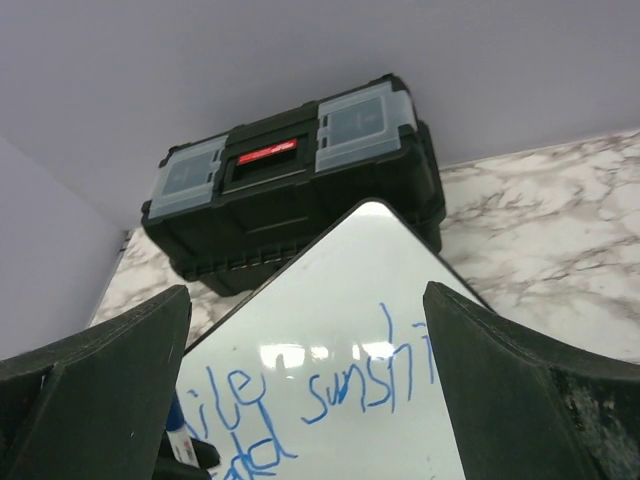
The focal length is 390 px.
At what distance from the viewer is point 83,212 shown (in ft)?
2.870

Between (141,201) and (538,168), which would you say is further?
(141,201)

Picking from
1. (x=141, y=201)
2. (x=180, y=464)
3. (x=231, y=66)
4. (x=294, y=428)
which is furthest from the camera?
(x=141, y=201)

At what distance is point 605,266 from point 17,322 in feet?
3.120

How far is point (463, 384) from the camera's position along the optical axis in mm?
107

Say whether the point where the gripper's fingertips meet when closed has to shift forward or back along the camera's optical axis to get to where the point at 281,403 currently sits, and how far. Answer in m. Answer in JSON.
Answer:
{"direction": "forward", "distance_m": 0.259}

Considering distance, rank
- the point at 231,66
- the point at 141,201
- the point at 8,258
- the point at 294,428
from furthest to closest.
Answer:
the point at 141,201
the point at 8,258
the point at 231,66
the point at 294,428

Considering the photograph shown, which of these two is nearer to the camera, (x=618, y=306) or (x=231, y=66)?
(x=618, y=306)

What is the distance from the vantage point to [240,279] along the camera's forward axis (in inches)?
24.14

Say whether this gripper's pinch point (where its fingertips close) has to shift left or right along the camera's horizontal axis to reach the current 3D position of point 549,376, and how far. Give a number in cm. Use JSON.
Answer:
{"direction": "right", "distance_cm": 4.6}

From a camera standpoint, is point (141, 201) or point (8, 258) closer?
point (8, 258)

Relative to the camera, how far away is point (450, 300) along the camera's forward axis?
0.120m

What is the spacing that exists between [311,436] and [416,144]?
0.334 meters

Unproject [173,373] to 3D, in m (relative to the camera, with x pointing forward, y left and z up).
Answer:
(0.129, 0.049, -0.043)

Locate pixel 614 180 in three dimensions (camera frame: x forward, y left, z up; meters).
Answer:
(0.547, -0.411, 0.087)

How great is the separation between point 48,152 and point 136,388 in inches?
33.98

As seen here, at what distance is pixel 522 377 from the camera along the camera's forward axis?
0.077m

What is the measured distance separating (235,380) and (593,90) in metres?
0.613

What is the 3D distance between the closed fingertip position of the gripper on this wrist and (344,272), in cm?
29.9

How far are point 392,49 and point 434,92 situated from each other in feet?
0.305

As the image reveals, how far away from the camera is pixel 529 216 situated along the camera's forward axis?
0.564 meters

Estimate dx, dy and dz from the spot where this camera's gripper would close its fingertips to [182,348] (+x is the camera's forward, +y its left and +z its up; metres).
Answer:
(-0.011, 0.044, -0.018)

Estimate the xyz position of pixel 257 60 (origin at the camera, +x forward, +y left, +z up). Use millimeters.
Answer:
(571, 95, 266)

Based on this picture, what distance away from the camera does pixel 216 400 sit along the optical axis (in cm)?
41.1

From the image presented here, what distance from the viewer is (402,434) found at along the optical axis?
1.299 ft

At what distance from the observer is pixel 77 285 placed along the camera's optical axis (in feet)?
2.739

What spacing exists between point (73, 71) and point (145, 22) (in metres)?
0.170
